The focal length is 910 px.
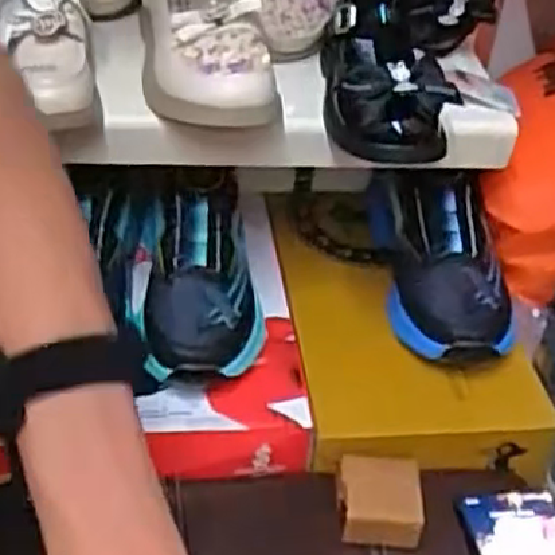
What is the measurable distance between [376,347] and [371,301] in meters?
0.05

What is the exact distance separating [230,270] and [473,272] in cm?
20.3

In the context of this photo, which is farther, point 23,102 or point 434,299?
point 434,299

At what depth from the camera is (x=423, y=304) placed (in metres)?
0.77

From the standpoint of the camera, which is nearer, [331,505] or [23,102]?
[23,102]

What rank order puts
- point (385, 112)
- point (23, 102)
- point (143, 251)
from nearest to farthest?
point (23, 102) < point (385, 112) < point (143, 251)

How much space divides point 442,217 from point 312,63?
7.08 inches

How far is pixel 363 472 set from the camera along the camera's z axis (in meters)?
0.69

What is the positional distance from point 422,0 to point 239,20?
160mm

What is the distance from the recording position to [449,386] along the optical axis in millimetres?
771

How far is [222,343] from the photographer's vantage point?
2.360 feet

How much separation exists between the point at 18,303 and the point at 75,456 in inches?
2.60

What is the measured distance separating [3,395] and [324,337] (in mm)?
295

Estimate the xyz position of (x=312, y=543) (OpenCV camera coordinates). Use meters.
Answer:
(0.024, 0.188, 0.686)

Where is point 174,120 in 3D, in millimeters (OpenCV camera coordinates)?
(-74, -112, 637)

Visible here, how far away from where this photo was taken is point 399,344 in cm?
79.5

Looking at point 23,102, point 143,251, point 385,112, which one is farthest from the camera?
point 143,251

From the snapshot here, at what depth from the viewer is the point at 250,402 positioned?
73.8cm

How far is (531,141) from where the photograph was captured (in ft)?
2.70

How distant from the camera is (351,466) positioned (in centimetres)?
70.2

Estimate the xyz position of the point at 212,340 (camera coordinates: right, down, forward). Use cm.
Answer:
(-5.0, 4.7, 71.5)

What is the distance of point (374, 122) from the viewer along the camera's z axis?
2.079 feet

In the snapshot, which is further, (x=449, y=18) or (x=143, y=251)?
(x=143, y=251)
